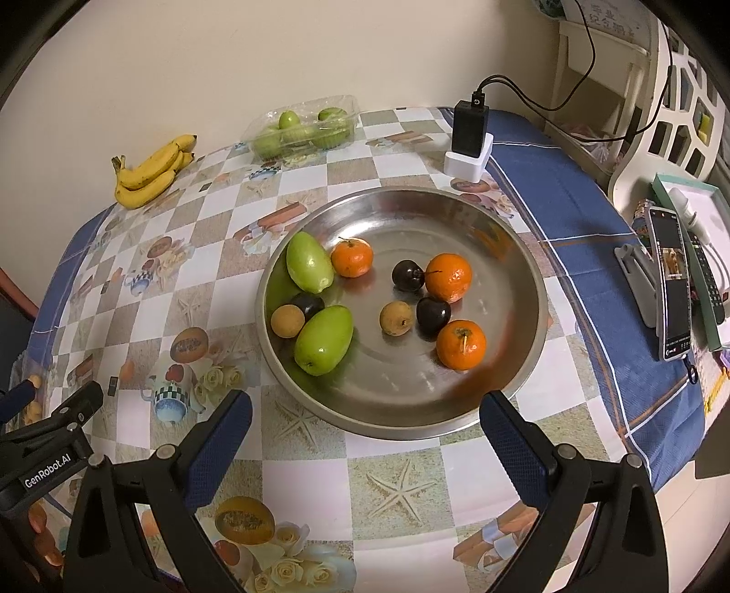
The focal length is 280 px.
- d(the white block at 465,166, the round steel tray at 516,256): 15.4 cm
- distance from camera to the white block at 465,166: 29.6 cm
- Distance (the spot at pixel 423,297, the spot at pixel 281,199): 22.5 cm
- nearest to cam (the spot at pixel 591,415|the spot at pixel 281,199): the spot at pixel 591,415
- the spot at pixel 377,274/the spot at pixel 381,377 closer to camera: the spot at pixel 381,377
